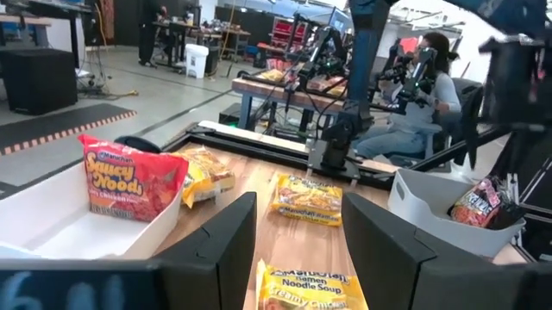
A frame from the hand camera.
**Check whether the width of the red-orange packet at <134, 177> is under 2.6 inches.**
no

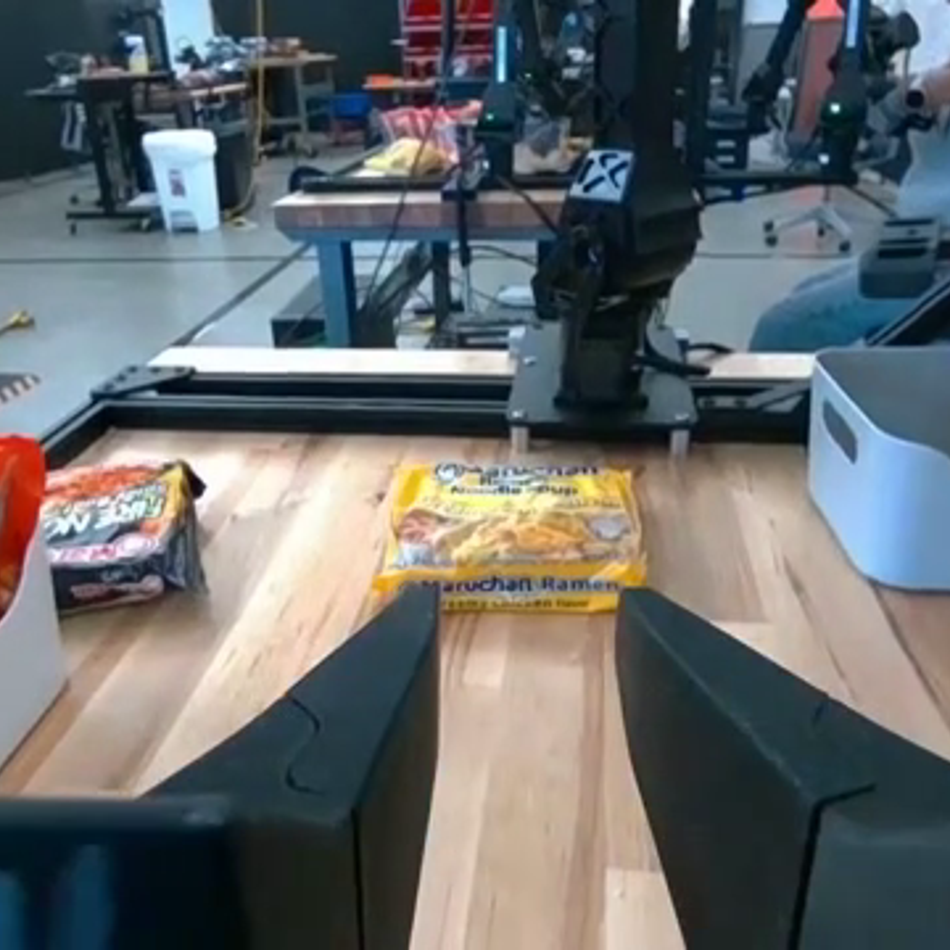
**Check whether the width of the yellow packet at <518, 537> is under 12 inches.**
yes

